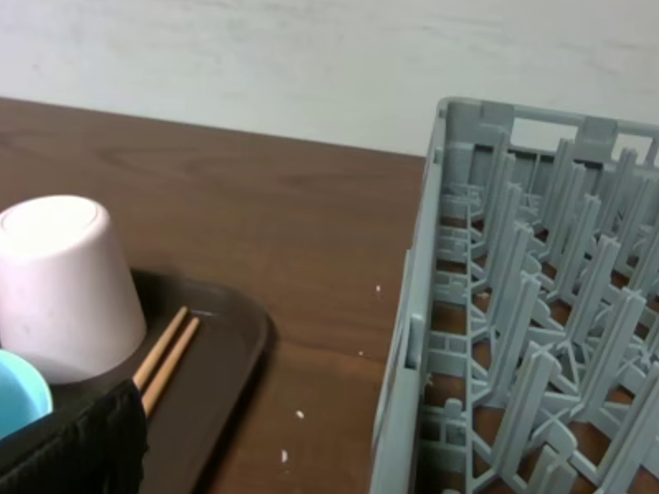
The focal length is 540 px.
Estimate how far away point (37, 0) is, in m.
0.575
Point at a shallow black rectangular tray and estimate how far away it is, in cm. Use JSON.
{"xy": [192, 412], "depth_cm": 28.6}
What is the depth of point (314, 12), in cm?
55.1
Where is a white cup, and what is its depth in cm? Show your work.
Location: (71, 326)
Edges: (32, 201), (87, 377)
Size in pixels = sqrt((87 - 32)**2 + (377 - 201)**2) = 184 px
Real size ~ 10.0 cm
Distance from the camera = focal length * real size / size in pixels = 540 * 10.0 / 184 = 29.3 cm
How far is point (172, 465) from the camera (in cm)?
25.9
